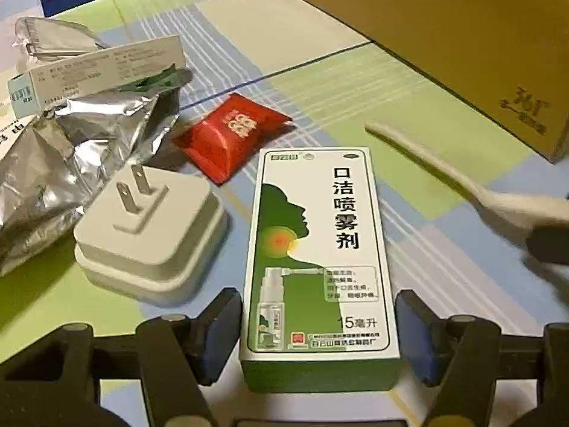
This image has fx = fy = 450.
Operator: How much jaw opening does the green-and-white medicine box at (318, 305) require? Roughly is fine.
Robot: roughly 2 inches
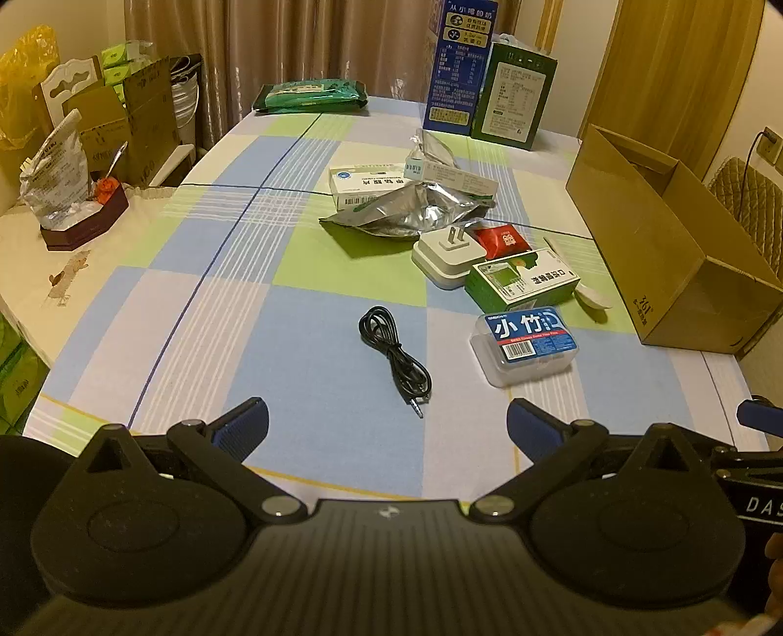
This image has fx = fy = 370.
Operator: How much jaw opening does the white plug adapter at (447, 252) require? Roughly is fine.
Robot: roughly 2 inches
